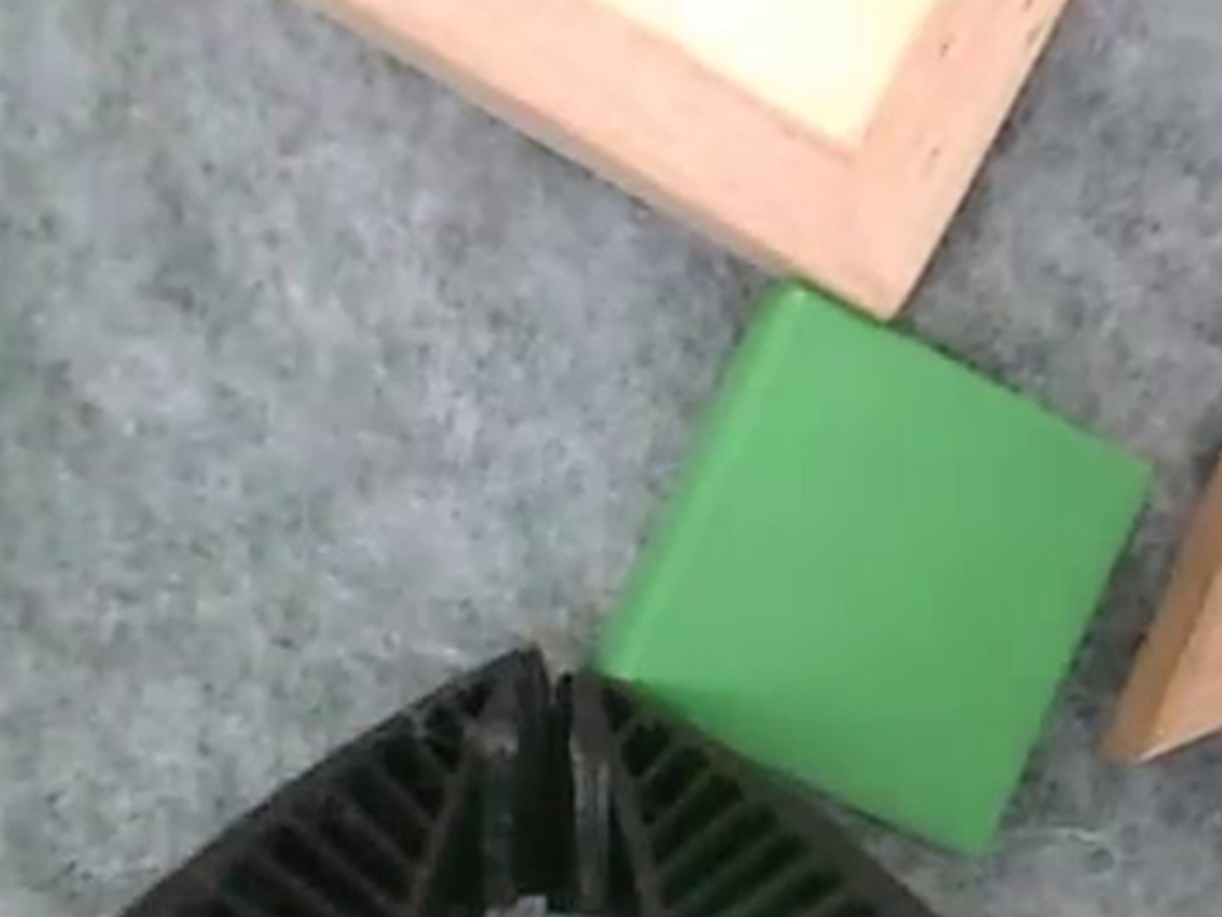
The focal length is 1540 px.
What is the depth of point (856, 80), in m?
0.13
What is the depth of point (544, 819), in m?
0.12
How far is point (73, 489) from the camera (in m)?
0.12
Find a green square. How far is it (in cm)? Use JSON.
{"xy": [877, 561], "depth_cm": 12.3}
